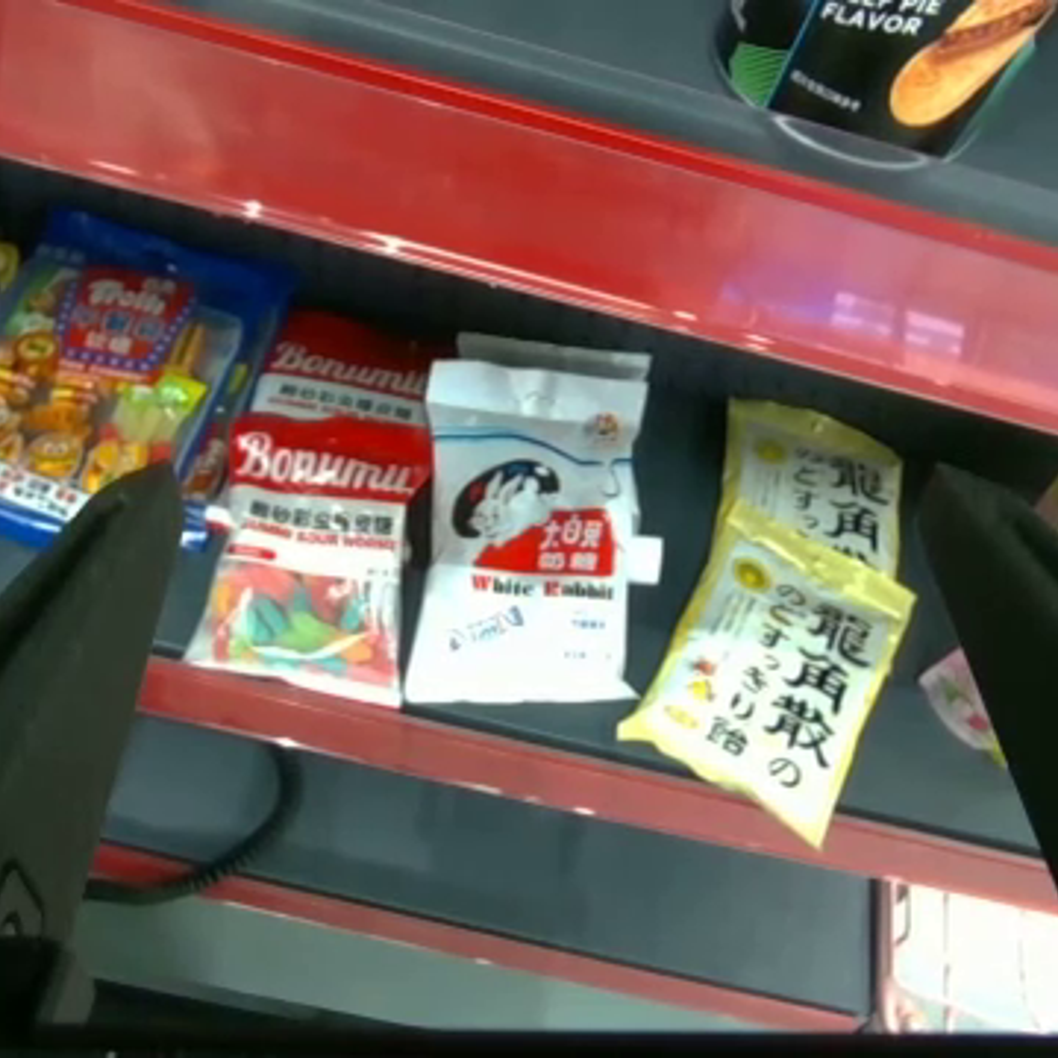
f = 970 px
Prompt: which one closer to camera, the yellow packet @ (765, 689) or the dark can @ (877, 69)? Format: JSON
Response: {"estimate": "dark can"}

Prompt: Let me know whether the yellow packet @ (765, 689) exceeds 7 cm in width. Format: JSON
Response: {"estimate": true}

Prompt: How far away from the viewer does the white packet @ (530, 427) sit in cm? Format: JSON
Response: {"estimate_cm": 62.5}

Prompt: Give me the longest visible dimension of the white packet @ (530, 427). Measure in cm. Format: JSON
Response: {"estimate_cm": 21.4}

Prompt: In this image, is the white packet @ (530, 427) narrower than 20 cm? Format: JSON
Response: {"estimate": true}

